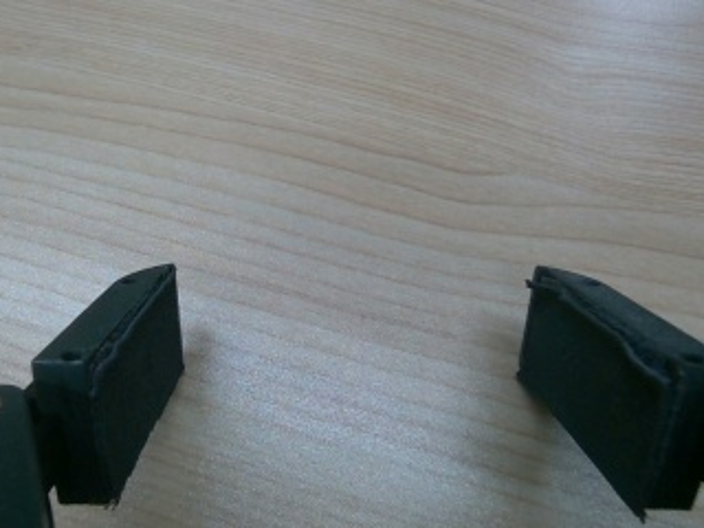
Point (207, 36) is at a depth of 6.1 inches.
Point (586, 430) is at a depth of 3.0 inches.
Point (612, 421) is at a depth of 2.7 inches.
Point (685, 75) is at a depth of 6.2 inches.
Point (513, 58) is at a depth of 6.2 inches.
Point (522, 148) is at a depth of 5.4 inches.
